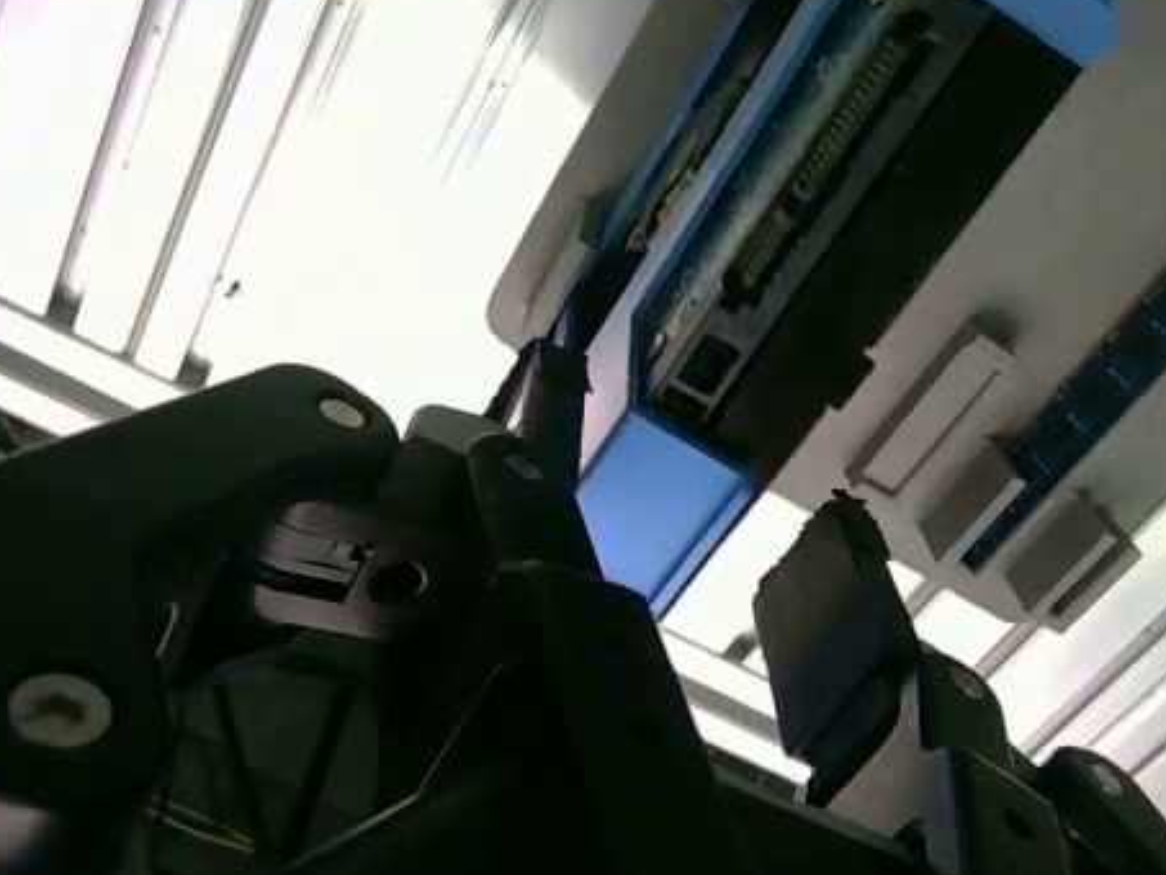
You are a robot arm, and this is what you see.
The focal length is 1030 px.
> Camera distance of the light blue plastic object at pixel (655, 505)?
145 mm
